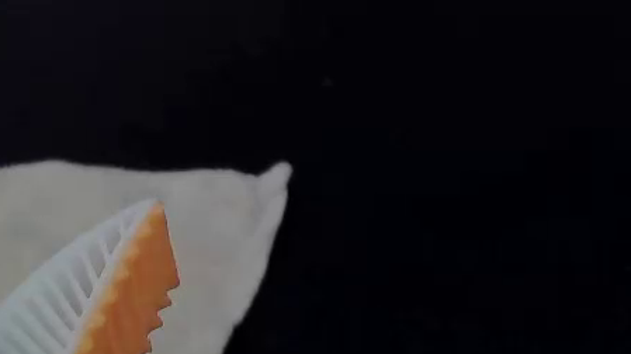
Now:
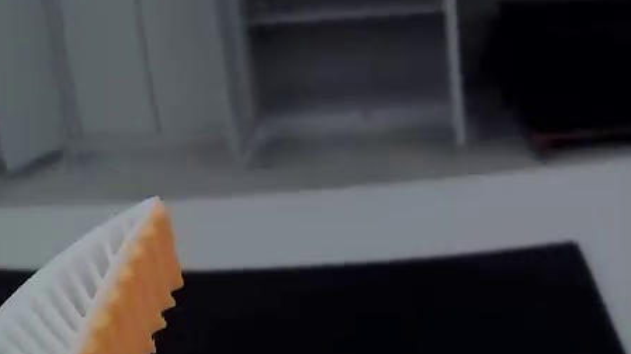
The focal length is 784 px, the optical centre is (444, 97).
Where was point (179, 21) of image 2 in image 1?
out of view
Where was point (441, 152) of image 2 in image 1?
out of view
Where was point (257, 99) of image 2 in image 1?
out of view
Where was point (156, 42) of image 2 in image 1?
out of view
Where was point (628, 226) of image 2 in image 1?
out of view
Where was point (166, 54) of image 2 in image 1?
out of view
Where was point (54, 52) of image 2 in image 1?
out of view
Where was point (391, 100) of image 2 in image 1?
out of view
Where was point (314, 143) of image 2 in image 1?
out of view
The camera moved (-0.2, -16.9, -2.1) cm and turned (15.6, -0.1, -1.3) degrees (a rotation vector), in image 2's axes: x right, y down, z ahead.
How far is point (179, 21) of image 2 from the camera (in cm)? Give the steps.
In image 1: out of view, so can't triangulate
Estimated depth ≈ 340.3 cm
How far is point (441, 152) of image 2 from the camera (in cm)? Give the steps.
In image 1: out of view, so can't triangulate
Estimated depth ≈ 331.1 cm
